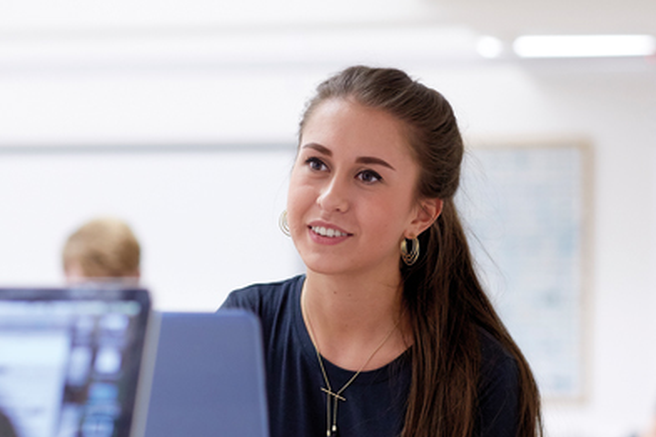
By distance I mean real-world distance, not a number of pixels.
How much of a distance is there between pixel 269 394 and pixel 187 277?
5.04 metres

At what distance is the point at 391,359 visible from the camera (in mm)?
1678

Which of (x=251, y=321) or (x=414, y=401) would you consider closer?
(x=251, y=321)

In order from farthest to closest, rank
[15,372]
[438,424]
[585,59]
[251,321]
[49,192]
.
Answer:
1. [49,192]
2. [585,59]
3. [438,424]
4. [251,321]
5. [15,372]

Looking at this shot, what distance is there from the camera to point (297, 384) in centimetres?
164

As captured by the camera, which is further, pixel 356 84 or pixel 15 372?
pixel 356 84

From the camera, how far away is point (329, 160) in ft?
5.61

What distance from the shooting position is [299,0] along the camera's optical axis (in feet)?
19.5

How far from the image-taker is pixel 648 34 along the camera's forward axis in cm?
501

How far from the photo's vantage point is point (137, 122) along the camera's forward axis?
670 centimetres

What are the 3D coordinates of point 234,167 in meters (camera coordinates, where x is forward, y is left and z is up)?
(6.58, 0.58, 0.31)

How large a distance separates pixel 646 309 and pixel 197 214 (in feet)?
8.94

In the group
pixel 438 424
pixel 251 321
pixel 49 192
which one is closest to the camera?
pixel 251 321

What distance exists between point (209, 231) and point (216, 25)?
1.29 metres

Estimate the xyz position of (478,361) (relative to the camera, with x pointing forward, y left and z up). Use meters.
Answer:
(1.67, -0.23, -0.22)

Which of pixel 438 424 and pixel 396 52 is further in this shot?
pixel 396 52

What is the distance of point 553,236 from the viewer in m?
6.22

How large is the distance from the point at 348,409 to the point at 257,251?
4993 mm

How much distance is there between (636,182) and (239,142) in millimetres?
2364

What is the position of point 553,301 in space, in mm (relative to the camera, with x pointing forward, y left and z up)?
(6221, -1304, -478)

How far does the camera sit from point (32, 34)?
6492mm

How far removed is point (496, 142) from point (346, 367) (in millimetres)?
4774

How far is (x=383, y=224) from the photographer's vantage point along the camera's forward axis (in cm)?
171
